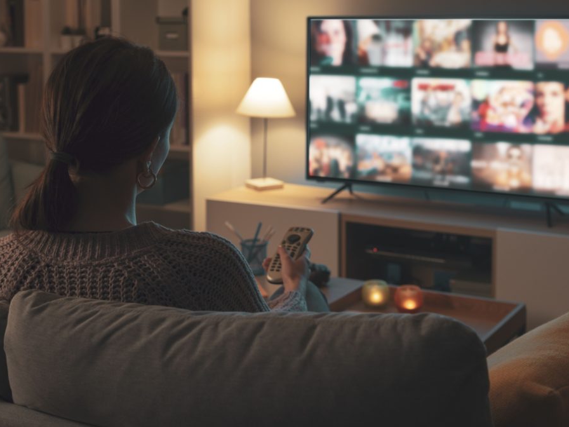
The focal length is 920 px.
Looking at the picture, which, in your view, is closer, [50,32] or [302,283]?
[302,283]

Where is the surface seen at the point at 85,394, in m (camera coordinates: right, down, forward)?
(-0.24, 0.22, 1.09)

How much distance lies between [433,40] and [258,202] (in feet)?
3.46

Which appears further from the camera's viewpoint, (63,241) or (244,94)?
(244,94)

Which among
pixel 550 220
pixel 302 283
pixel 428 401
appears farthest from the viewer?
pixel 550 220

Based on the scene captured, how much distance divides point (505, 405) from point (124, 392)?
43 cm

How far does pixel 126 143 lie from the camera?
1.45 metres

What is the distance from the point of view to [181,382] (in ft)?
3.34

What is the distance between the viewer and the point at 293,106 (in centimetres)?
457

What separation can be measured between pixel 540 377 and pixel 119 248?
0.68m

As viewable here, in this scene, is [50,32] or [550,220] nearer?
[550,220]

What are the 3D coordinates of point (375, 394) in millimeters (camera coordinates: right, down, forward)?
(92, 182, 919)

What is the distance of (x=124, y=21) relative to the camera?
14.6 ft

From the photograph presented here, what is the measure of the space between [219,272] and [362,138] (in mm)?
2750

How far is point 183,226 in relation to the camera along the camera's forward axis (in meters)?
4.65

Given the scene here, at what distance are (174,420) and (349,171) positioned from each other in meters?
3.24

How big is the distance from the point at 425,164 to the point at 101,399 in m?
3.07

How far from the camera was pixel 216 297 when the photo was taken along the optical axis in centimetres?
146

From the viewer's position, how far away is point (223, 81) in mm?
4472

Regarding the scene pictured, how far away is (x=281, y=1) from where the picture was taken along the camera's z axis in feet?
14.9

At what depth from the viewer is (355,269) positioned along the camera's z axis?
409 cm

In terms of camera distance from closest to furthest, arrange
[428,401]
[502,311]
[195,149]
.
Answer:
[428,401], [502,311], [195,149]

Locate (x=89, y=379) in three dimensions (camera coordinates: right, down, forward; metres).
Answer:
(-0.23, 0.20, 1.09)
